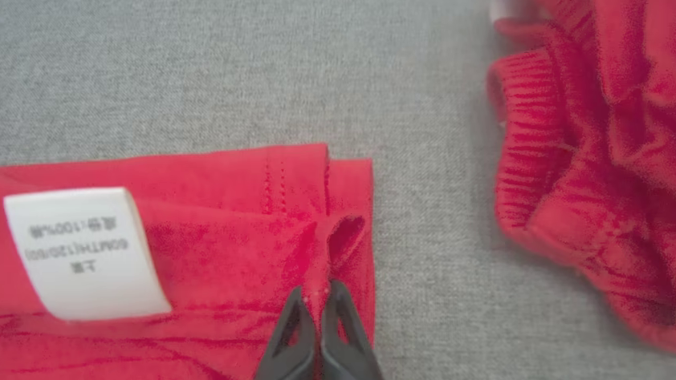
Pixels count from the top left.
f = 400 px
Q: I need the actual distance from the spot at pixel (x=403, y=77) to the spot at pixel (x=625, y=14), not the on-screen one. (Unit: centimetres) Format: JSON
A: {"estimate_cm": 6.6}
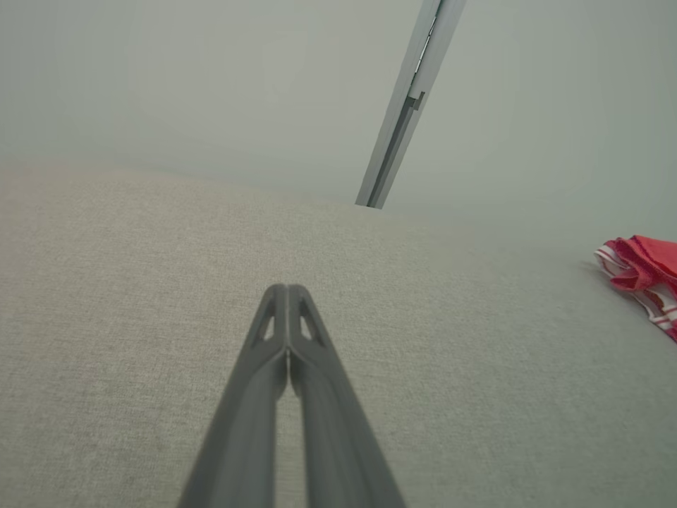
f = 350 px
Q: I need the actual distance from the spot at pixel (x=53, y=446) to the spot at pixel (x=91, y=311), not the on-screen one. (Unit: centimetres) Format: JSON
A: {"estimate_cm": 8.8}
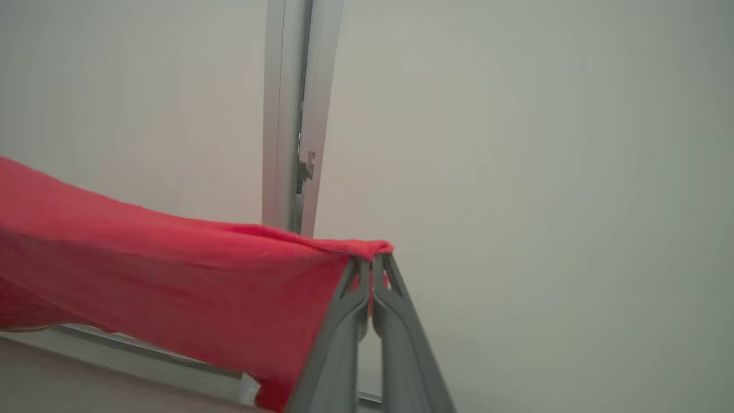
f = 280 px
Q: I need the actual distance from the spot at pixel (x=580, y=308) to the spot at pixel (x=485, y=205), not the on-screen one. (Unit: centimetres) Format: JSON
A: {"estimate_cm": 19.3}
